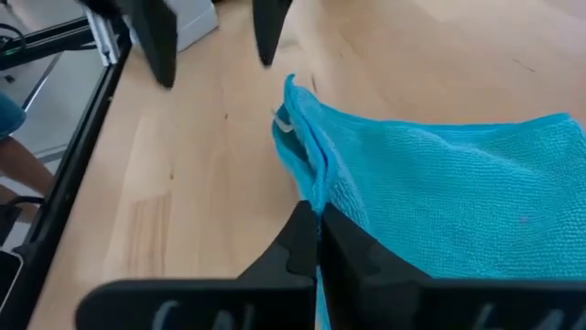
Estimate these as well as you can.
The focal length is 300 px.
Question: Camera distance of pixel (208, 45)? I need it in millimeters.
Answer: 390 millimeters

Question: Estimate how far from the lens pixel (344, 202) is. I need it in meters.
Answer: 0.146 meters

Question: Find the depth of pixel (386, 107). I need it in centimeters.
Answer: 24.4 centimeters

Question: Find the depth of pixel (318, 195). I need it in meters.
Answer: 0.107 meters

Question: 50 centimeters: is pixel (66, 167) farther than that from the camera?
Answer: No

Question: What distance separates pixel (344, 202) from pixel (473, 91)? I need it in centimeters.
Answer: 16.6 centimeters

